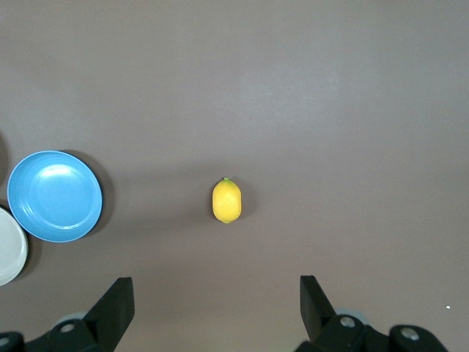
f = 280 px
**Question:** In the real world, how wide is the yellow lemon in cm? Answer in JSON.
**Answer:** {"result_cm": 6.0}

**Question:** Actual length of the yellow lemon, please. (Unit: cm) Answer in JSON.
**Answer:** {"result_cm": 9.2}

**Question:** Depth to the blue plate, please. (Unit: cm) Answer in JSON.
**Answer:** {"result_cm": 60.4}

